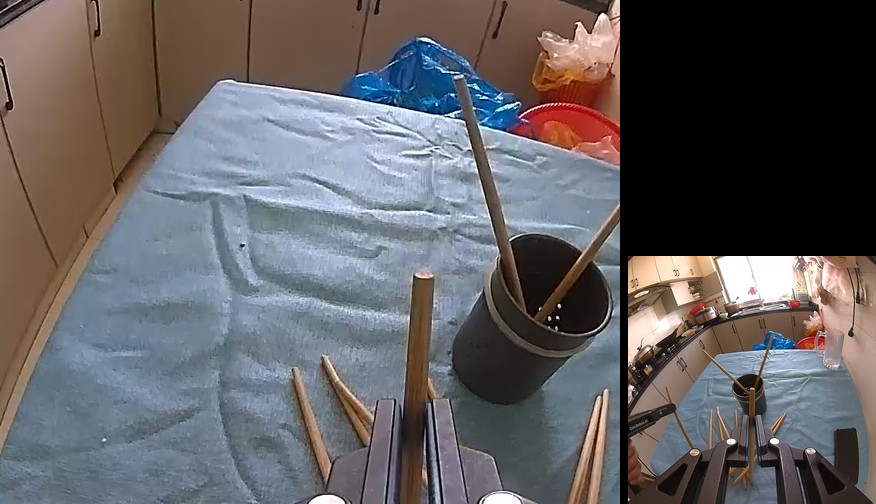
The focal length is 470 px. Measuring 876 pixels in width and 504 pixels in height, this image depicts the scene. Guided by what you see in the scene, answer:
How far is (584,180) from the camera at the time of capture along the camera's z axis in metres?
0.511

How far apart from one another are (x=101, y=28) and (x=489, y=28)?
1.142 meters

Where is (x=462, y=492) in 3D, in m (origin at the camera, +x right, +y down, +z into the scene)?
(0.026, 0.044, 0.074)

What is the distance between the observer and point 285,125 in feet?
1.725

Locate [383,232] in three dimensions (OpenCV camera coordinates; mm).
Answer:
(65, -17, 417)

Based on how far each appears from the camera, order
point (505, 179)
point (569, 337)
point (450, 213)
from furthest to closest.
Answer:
point (505, 179), point (450, 213), point (569, 337)

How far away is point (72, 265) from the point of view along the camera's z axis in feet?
4.258

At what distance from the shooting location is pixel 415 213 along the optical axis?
17.17 inches

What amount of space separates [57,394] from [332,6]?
4.410ft

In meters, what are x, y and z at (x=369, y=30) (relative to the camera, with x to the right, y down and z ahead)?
(0.155, -0.687, 1.346)

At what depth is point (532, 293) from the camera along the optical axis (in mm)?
296

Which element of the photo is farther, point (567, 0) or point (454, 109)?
point (567, 0)

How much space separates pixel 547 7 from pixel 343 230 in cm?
121.8

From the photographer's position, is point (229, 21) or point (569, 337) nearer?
point (569, 337)

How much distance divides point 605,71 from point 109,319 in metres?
1.272

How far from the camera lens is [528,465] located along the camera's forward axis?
272 millimetres

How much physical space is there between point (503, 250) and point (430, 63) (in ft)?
2.379

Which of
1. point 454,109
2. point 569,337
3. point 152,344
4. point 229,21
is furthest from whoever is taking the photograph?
point 229,21

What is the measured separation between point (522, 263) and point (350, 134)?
11.45 inches

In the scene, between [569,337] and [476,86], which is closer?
[569,337]

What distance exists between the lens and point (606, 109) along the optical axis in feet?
3.510

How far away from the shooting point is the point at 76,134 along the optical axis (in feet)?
3.914

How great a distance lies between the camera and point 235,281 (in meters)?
0.369
